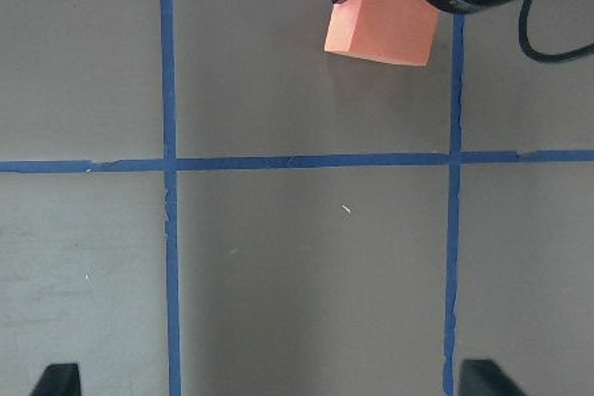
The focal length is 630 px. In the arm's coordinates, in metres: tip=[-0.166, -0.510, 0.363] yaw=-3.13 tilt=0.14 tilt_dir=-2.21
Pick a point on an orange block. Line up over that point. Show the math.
Orange block: pixel (390, 28)
Spot straight below the gripper: (211, 225)
Error right in the picture: about 0.129 m
Error up in the picture: about 0.147 m
Picture right, in the arm's axes = (cos(yaw), sin(yaw)) = (cos(-3.13), sin(-3.13)) = (-1.000, -0.012)
Picture up, in the arm's axes = (-sin(yaw), cos(yaw)) = (0.012, -1.000)
Move = error right * picture right + error up * picture up = 0.129 * (-1.000, -0.012) + 0.147 * (0.012, -1.000) = (-0.127, -0.149) m
Goal = tip + move = (-0.166, -0.510) + (-0.127, -0.149) = (-0.293, -0.659) m
Distance to move = sqrt((-0.127)^2 + (-0.149)^2) = 0.196 m
Lined up already (within 0.02 m)? 0.196 >= 0.02, so no
